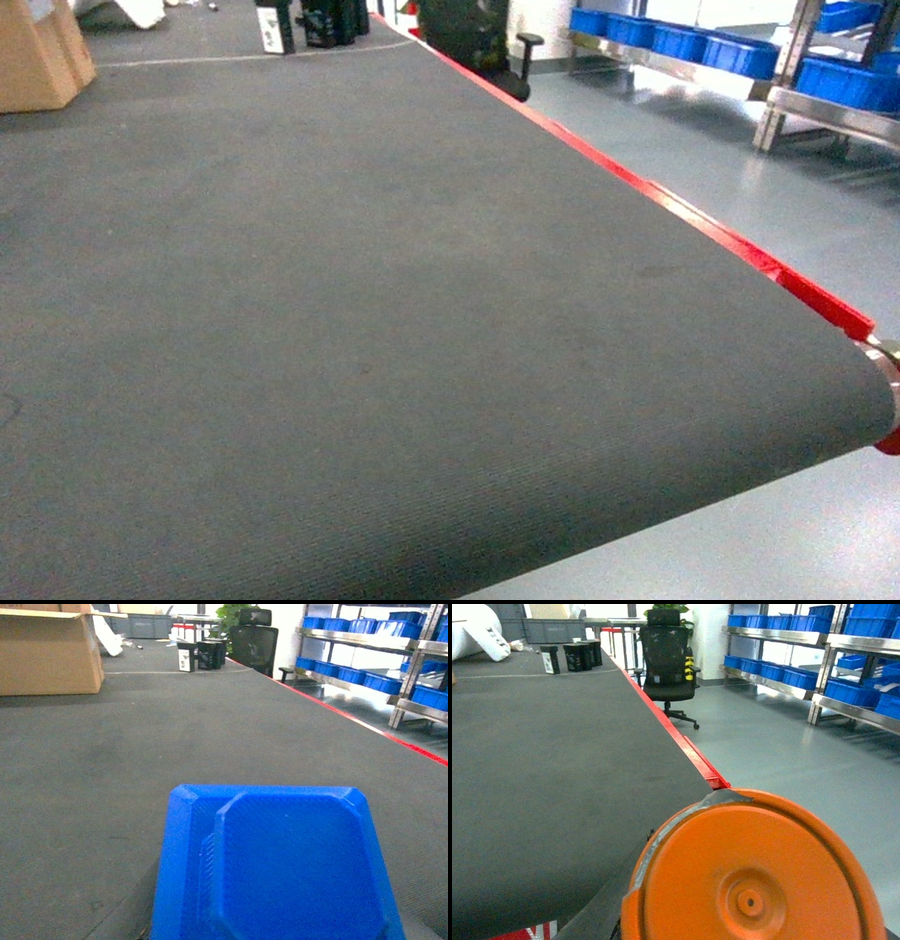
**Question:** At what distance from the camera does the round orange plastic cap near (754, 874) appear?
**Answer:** 0.073 m

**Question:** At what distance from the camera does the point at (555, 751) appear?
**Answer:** 0.672 m

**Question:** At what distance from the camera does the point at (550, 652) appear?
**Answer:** 1.402 m

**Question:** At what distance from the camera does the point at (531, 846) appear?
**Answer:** 0.401 m

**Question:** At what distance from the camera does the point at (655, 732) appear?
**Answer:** 0.789 m

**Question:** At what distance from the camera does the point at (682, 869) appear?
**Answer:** 0.074 m

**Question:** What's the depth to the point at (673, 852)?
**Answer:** 0.076 m

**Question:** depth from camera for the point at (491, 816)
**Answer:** 0.453 m

